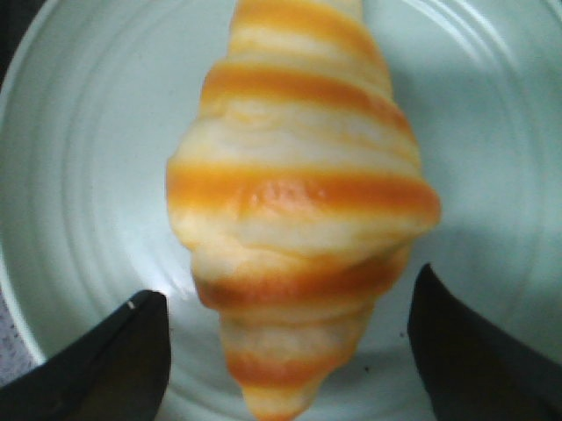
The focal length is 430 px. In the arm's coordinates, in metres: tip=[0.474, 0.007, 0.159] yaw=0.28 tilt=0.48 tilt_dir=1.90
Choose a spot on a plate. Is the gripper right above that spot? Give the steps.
Plate: pixel (100, 94)
Spot straight below the gripper: (289, 319)
Offset right in the image ≈ -0.065 m
Offset up in the image ≈ 0.075 m
Image right, in the arm's axes = (cos(yaw), sin(yaw)) = (cos(0.28), sin(0.28)) = (0.961, 0.276)
Image up, in the arm's axes = (-sin(yaw), cos(yaw)) = (-0.276, 0.961)
Move = offset right * image right + offset up * image up = -0.065 * (0.961, 0.276) + 0.075 * (-0.276, 0.961) = (-0.083, 0.054) m
Target = tip + move = (0.474, 0.007) + (-0.083, 0.054) = (0.391, 0.061) m
Distance to move = sqrt((-0.083)^2 + 0.054^2) = 0.099 m
Lined up (within 0.02 m)? 0.099 >= 0.02, so no
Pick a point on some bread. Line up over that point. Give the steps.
Bread: pixel (301, 201)
Spot straight below the gripper: (289, 319)
Offset right in the image ≈ 0.004 m
Offset up in the image ≈ 0.030 m
Image right, in the arm's axes = (cos(yaw), sin(yaw)) = (cos(0.28), sin(0.28)) = (0.961, 0.276)
Image up, in the arm's axes = (-sin(yaw), cos(yaw)) = (-0.276, 0.961)
Move = offset right * image right + offset up * image up = 0.004 * (0.961, 0.276) + 0.030 * (-0.276, 0.961) = (-0.004, 0.030) m
Target = tip + move = (0.474, 0.007) + (-0.004, 0.030) = (0.470, 0.037) m
Distance to move = sqrt((-0.004)^2 + 0.030^2) = 0.030 m
Already lined up (within 0.02 m)? 0.030 >= 0.02, so no
